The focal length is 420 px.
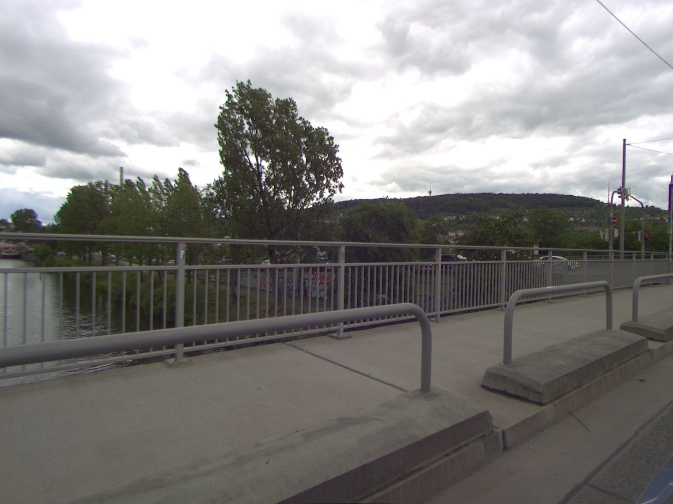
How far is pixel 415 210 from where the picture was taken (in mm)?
38589

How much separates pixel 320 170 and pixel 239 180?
9026 mm

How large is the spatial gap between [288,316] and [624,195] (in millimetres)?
33557

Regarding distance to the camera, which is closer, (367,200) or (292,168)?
(367,200)

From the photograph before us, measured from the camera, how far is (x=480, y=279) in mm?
8160

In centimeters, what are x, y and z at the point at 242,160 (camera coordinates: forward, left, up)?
(4608, 1031, 969)

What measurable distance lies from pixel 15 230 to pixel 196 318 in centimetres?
5183

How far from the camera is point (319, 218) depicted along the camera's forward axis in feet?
178

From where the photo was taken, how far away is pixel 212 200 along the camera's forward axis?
56349mm

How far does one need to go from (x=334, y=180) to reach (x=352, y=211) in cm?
1704

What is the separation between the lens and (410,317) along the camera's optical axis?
42.2 meters

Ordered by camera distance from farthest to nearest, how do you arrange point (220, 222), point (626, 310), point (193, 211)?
point (193, 211) > point (220, 222) > point (626, 310)

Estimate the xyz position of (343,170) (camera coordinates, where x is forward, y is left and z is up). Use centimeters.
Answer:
(4790, -79, 905)

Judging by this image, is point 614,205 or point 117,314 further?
point 614,205

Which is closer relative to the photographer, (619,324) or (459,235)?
(619,324)

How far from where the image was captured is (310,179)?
4667 cm

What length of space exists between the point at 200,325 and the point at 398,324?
25444mm

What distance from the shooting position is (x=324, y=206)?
47837 millimetres

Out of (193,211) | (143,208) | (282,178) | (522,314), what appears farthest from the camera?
(143,208)

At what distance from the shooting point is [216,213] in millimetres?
60572

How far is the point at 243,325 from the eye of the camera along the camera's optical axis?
146ft

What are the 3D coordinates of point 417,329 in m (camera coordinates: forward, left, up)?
(36.84, -7.16, -6.59)

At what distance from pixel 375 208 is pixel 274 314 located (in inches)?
780
